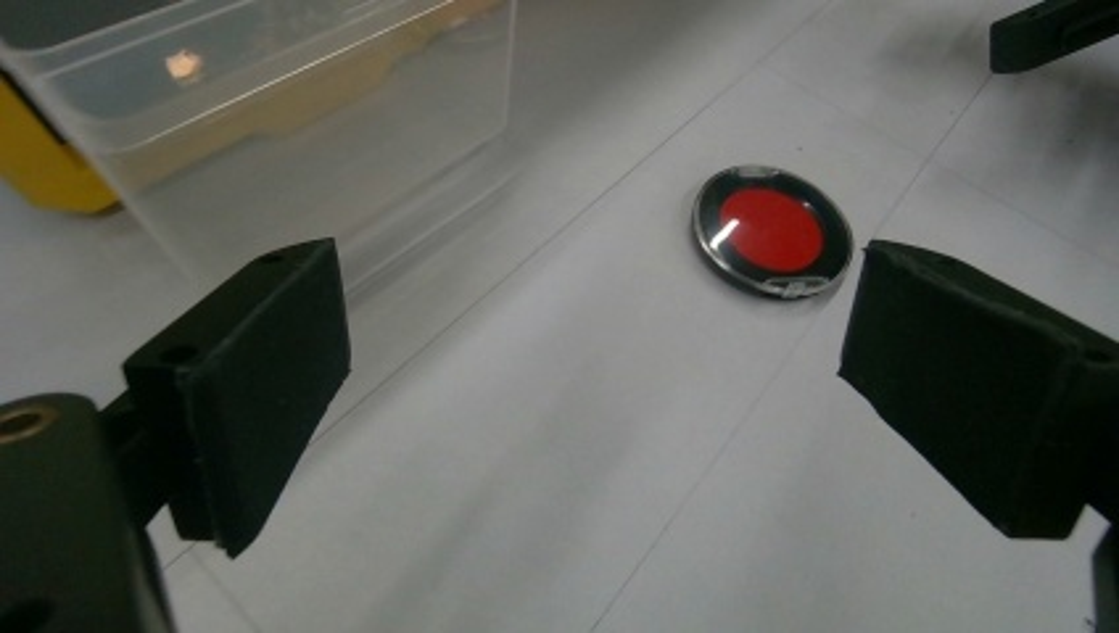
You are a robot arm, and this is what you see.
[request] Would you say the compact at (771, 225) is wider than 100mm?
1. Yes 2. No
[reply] 2.
